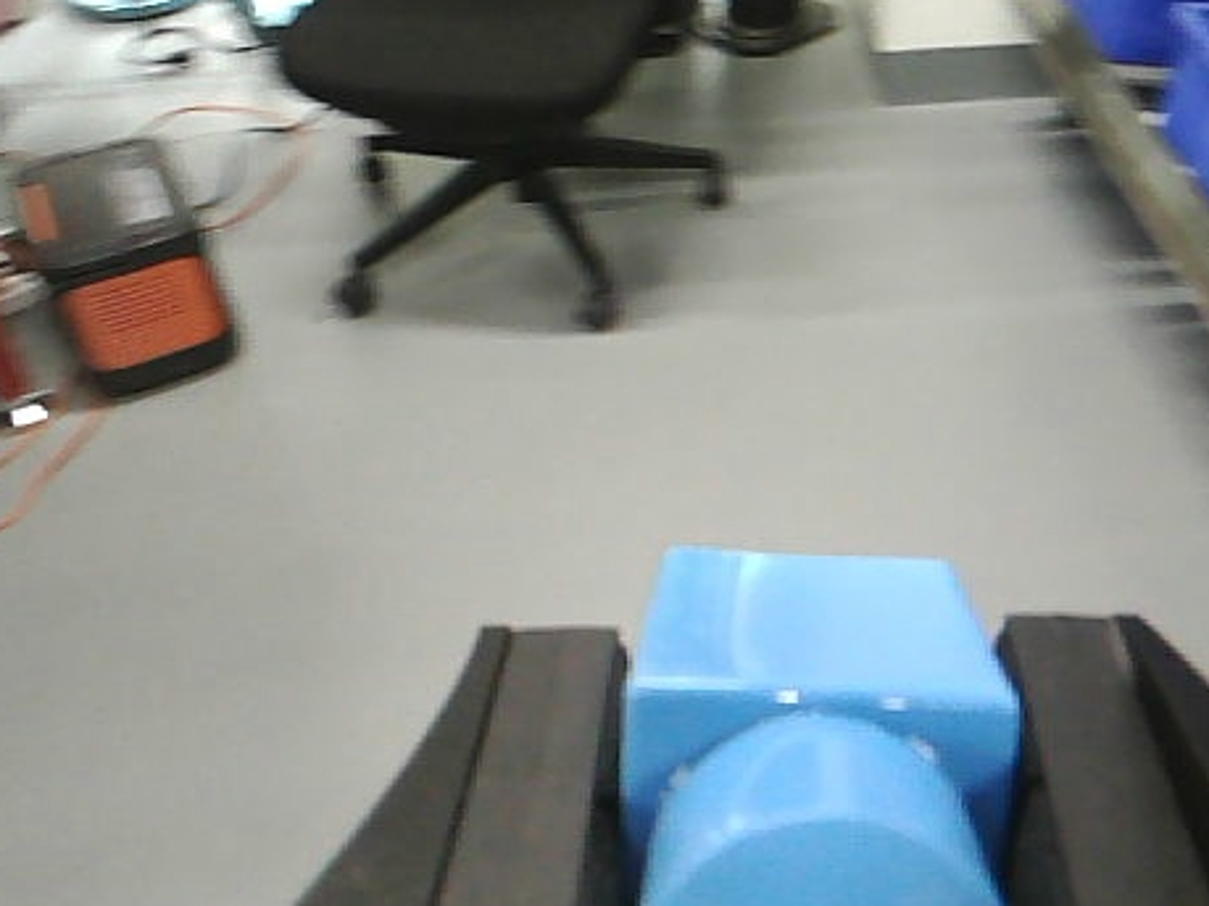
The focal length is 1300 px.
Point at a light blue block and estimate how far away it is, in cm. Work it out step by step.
Location: (812, 630)
Edges: (628, 704), (1015, 704)
Apparent span = 1015 - 628 = 387 px
Real span ~ 3.0 cm
Distance = focal length * real span / apparent span = 1300 * 3.0 / 387 = 10.1 cm
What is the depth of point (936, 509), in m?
1.657
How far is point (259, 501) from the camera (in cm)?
167.4
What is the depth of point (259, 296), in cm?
201.4
